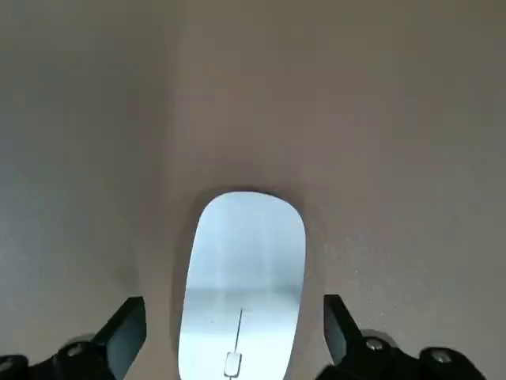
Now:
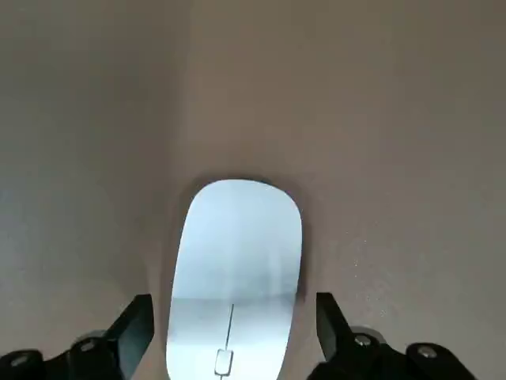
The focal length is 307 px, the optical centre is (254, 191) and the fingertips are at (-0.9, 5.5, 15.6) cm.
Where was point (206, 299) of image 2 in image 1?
[216, 302]
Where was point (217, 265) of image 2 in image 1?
[226, 272]
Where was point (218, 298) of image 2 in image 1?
[227, 303]
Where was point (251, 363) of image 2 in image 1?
[259, 362]
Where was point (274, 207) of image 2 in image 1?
[279, 218]
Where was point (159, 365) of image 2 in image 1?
[170, 364]
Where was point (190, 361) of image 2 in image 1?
[200, 361]
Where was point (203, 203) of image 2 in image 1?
[213, 215]
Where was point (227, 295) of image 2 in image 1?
[236, 299]
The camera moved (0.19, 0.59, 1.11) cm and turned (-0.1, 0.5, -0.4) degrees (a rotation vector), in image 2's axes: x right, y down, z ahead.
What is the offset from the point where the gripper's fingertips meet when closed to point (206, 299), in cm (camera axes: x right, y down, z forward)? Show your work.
Match in image 1: (216, 302)
Lens distortion: small
Corrected for the turn = (216, 302) rotated by (0.1, -0.5, 0.4) degrees = (213, 301)
Shift in x = 213 − 206 = 7 px, too small to triangulate
Depth ≈ 14.5 cm
Right of the camera = (x − centre x) × depth / focal length = (206 − 254) × 14.5 / 307 = -2.3 cm
Down from the camera = (y − centre y) × depth / focal length = (299 − 191) × 14.5 / 307 = 5.1 cm
From the fingertips = (right, down, depth) − fingertips = (-2.3, 5.1, 14.5) − (-0.9, 5.5, 15.6) = (-1.4, -0.4, -1.1) cm
Between the fingers? yes
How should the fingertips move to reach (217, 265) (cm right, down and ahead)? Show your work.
Match in image 1: (226, 272)
Lens distortion: small
Corrected for the turn = (226, 272) rotated by (0.1, -0.5, 0.4) degrees = (223, 271)
Shift in x = 223 − 217 = 6 px, too small to triangulate
Depth ≈ 14.6 cm
Right of the camera = (x − centre x) × depth / focal length = (217 − 254) × 14.6 / 307 = -1.8 cm
Down from the camera = (y − centre y) × depth / focal length = (265 − 191) × 14.6 / 307 = 3.5 cm
From the fingertips = (right, down, depth) − fingertips = (-1.8, 3.5, 14.6) − (-0.9, 5.5, 15.6) = (-0.9, -2.0, -1.0) cm
Between the fingers? no
